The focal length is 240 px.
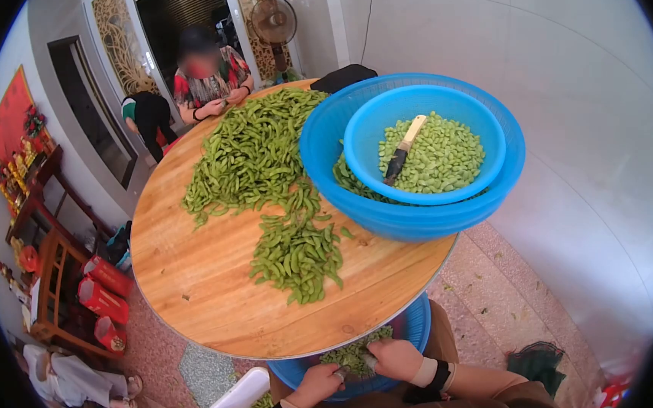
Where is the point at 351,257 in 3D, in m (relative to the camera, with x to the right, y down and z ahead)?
(0.048, 0.105, 0.452)

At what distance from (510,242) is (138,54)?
3.92m

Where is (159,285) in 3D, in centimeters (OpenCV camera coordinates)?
(-43.5, 22.2, 47.1)

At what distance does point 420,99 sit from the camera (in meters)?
0.44

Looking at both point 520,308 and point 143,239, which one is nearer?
point 143,239

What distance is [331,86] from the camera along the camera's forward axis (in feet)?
3.03

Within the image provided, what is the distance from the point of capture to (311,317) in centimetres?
39.1

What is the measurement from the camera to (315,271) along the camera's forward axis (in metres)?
0.43

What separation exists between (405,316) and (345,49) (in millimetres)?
1946

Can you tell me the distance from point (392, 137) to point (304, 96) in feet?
0.98

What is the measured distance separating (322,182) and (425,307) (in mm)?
381

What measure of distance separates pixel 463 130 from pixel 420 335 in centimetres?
45.4

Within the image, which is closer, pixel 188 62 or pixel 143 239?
pixel 143 239

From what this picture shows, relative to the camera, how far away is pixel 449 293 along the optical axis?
1.04 m

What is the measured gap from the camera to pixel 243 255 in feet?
1.62

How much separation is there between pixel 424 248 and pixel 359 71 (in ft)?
2.74

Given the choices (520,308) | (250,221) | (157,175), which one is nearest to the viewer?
(250,221)

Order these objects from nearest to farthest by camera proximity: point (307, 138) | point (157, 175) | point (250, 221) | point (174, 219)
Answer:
point (307, 138) → point (250, 221) → point (174, 219) → point (157, 175)

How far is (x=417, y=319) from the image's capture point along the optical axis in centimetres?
49.8

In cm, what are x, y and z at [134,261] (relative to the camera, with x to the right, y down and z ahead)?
(-59.7, 19.2, 53.0)

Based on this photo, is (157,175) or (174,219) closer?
(174,219)

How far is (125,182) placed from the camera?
6.130 ft

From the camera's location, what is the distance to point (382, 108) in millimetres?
460
